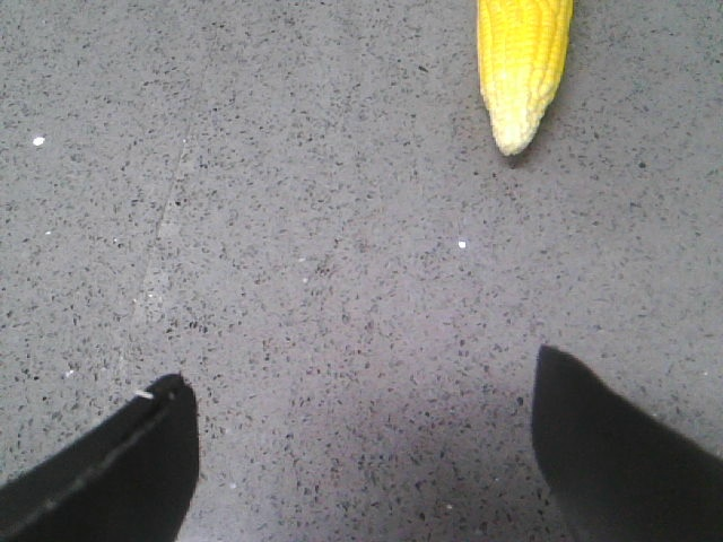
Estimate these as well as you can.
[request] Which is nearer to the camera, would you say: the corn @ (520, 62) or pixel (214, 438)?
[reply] pixel (214, 438)
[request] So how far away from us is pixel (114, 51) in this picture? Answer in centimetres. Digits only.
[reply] 33.0
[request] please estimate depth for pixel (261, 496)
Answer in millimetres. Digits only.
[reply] 223
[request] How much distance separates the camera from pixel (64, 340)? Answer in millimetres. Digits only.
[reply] 253
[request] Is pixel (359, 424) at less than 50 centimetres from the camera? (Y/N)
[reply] Y.
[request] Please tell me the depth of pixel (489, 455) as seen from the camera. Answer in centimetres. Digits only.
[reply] 22.7
